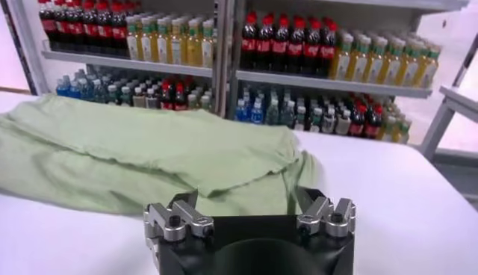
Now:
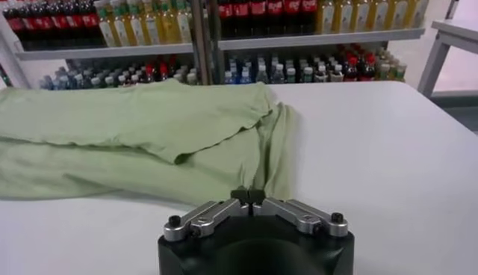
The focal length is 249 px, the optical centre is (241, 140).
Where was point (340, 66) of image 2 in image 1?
[348, 112]
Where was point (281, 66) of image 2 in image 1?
[292, 103]
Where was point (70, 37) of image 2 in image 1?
[97, 45]
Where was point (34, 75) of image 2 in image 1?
[53, 73]
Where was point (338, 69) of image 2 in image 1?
[347, 114]
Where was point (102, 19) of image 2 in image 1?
[131, 34]
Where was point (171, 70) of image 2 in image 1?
[186, 90]
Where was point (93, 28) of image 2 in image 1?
[120, 40]
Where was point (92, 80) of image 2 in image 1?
[109, 87]
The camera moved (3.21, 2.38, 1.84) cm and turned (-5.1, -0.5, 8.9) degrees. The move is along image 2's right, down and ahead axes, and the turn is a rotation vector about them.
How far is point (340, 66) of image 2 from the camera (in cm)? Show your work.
Match in image 1: (348, 112)
Lens distortion: small
Corrected for the turn = (348, 112) rotated by (5.1, 0.5, -8.9) degrees = (345, 72)
Shift in y = 72 - 66 = 6 px, too small to triangulate
Depth ≈ 114.1 cm
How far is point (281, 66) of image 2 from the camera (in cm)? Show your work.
Match in image 1: (292, 103)
Lens distortion: small
Corrected for the turn = (292, 103) rotated by (5.1, 0.5, -8.9) degrees = (287, 72)
Shift in x = 287 - 281 = 6 px, too small to triangulate
Depth ≈ 115.3 cm
